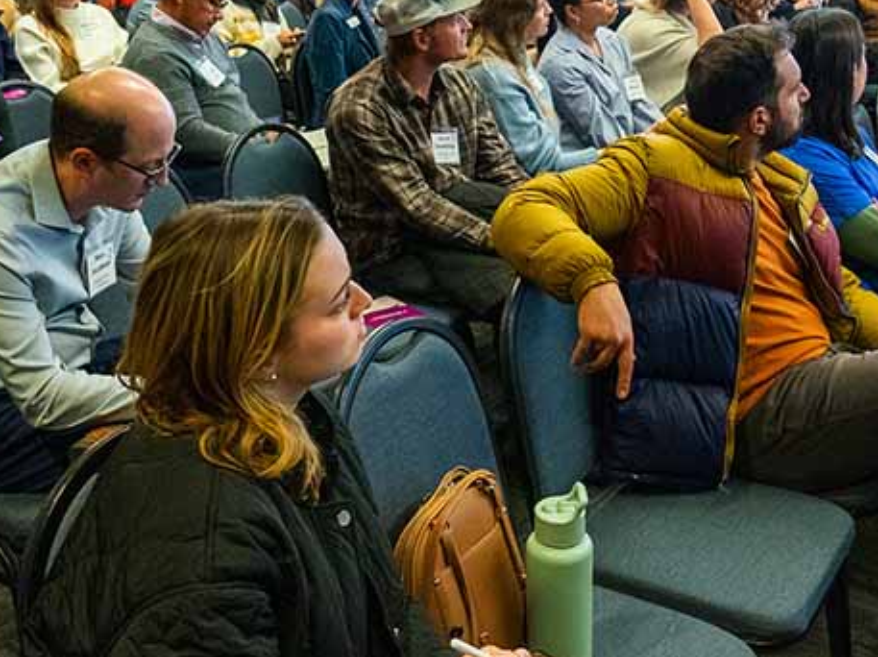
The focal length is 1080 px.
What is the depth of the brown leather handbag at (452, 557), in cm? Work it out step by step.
Opposite edges: (455, 467), (511, 647)
Real size ≈ 24.1 cm
Size in pixels = √((511 − 455)² + (647 − 467)²) = 189 px
Distance = focal length × real size ÷ size in pixels = 1080 × 24.1 ÷ 189 = 137.7 cm
